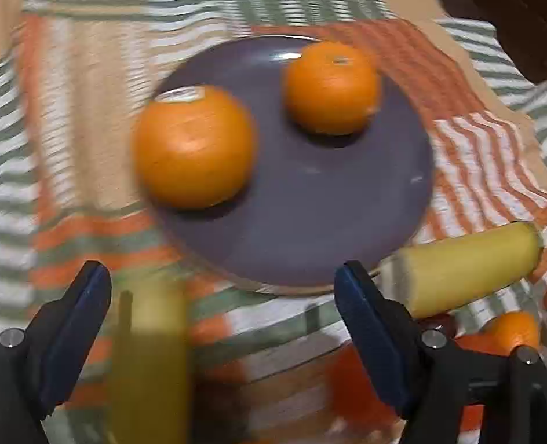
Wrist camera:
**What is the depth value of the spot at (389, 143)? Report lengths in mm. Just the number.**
224

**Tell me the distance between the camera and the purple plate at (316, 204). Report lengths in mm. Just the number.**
207

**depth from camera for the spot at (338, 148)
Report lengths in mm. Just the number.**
225

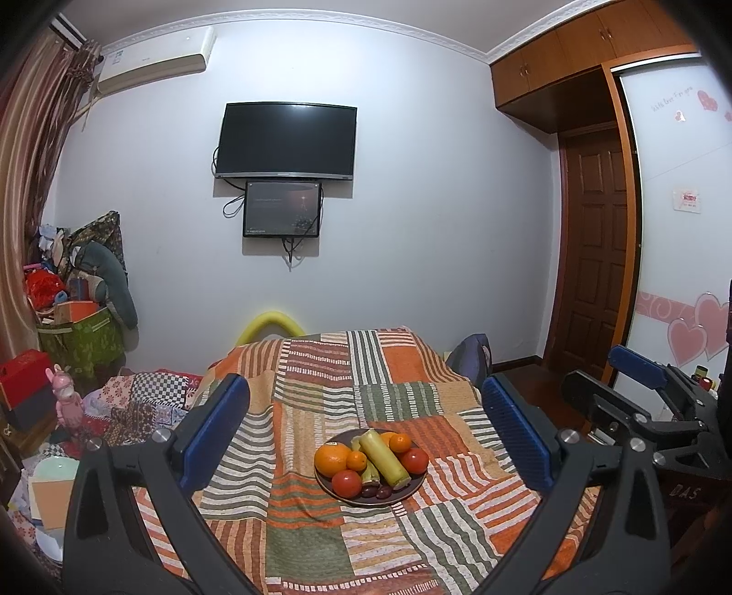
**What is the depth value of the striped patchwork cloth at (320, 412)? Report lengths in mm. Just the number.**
581

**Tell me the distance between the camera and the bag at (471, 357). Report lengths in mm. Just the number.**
1572

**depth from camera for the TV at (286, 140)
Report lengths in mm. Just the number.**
1232

